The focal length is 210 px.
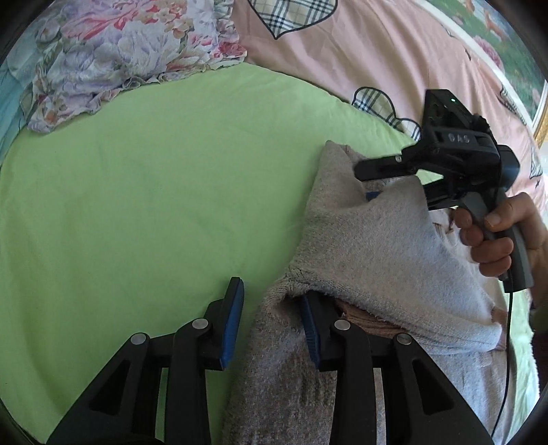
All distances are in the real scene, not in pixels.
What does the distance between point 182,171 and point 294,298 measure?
14.0 centimetres

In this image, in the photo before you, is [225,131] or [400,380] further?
[225,131]

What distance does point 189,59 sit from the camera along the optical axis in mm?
308

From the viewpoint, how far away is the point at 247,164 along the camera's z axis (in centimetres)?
19.9

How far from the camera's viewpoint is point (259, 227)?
0.162 m

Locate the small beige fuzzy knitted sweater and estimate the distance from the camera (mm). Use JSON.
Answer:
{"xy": [370, 246], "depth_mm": 130}

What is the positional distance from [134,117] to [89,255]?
0.627ft

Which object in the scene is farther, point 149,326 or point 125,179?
point 125,179

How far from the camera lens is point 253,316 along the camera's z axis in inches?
4.72

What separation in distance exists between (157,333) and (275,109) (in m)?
0.320

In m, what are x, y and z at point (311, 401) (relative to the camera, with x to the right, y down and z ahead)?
(0.024, 0.099, 0.092)

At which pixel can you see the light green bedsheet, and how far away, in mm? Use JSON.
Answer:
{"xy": [154, 192], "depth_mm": 150}

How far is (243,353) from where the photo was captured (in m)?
0.106

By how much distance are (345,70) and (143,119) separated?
44.9 centimetres

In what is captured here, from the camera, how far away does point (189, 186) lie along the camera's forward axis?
0.540 ft

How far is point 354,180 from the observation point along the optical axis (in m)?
0.210

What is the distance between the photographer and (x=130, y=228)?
126mm

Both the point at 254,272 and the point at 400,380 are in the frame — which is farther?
the point at 254,272

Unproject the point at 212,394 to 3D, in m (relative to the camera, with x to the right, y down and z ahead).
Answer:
(-0.032, 0.089, 0.086)
